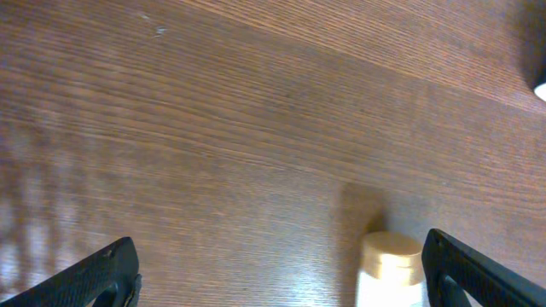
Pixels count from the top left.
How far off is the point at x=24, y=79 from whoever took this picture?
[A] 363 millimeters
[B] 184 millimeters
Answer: B
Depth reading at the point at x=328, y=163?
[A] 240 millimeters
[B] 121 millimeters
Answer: A
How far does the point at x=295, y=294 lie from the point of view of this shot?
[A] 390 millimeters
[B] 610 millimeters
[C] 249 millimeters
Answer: C
